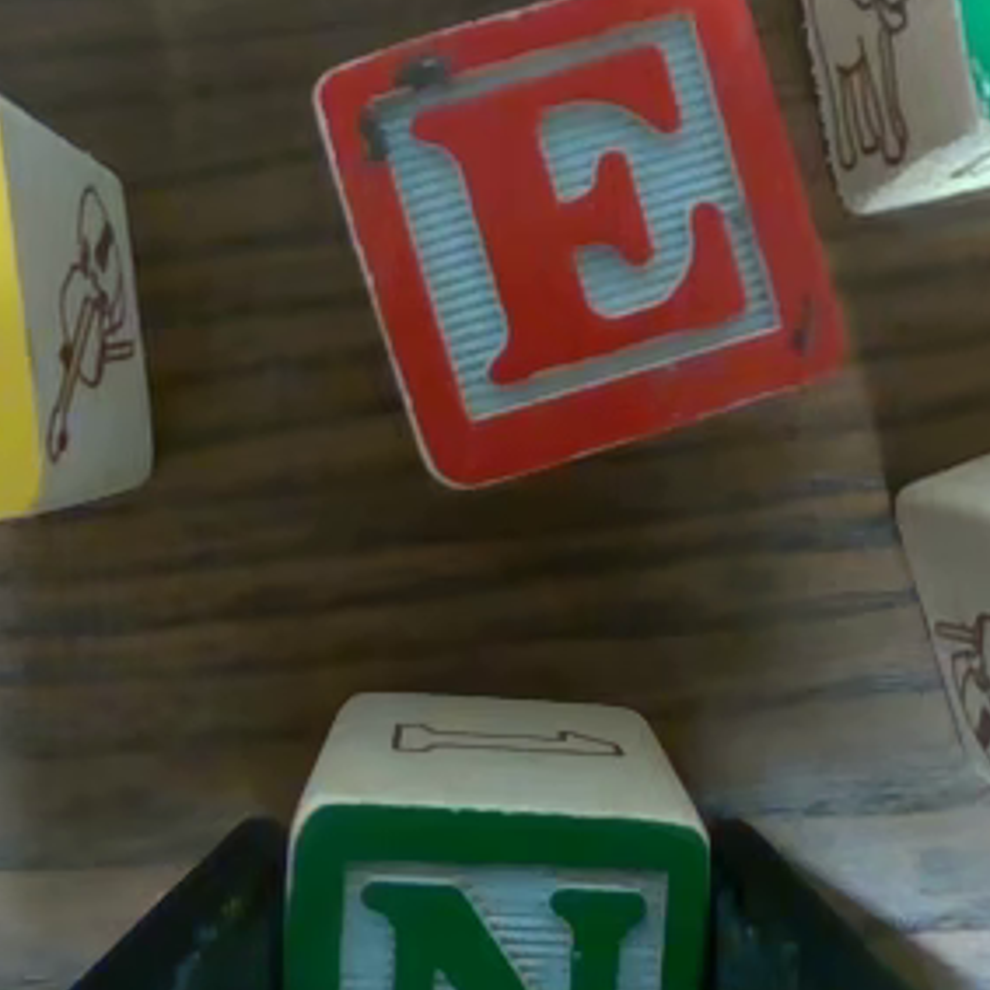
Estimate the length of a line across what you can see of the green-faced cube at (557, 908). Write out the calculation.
True span ~ 2.9 cm
Edge pixels: (288, 901), (704, 912)
Span in pixels = sqrt((704 - 288)**2 + (912 - 901)**2) = 416 px
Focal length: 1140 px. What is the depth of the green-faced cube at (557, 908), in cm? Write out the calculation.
Depth = focal length * true span / span in pixels = 1140 * 2.9 / 416 = 7.9 cm
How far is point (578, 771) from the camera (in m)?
0.089
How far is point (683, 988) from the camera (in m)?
0.079
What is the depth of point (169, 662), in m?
0.109
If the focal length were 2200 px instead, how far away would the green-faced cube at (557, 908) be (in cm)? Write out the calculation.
Depth = focal length * true span / span in pixels = 2200 * 2.9 / 416 = 15.3 cm
